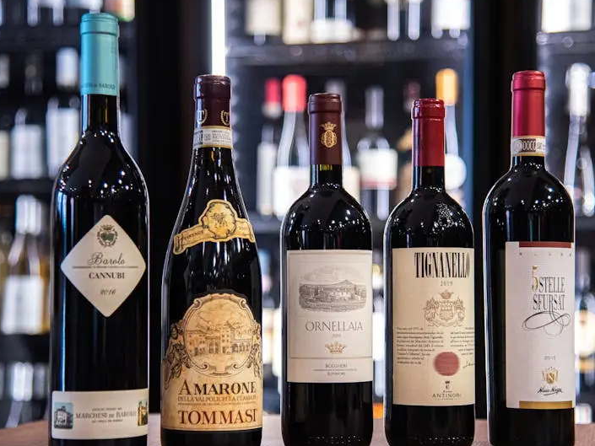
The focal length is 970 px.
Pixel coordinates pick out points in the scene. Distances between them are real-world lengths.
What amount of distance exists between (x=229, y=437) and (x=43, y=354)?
62.0 inches

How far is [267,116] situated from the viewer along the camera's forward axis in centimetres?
233

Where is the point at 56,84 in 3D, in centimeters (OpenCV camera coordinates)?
(-59, -34, 241)

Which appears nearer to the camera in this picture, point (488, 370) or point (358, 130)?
point (488, 370)

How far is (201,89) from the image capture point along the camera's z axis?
80 centimetres

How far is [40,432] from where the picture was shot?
985 mm

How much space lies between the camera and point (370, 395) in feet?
2.69

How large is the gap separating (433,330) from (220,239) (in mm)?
196

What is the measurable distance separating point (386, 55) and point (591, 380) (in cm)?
86

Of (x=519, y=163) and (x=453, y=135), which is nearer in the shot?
(x=519, y=163)

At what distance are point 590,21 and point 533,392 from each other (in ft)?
4.98

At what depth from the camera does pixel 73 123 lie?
230 cm

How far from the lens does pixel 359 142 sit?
2.33m

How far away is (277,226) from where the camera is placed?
2083mm

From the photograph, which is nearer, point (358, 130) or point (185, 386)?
point (185, 386)

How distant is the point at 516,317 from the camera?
0.84 m

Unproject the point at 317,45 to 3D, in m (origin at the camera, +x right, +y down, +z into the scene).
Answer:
(0.04, -0.38, 2.08)

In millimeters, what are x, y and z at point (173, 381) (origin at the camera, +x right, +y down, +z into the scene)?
(-100, 127, 782)

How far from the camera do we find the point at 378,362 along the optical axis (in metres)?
2.16

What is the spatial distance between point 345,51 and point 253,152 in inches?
14.3

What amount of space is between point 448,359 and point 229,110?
0.93 feet
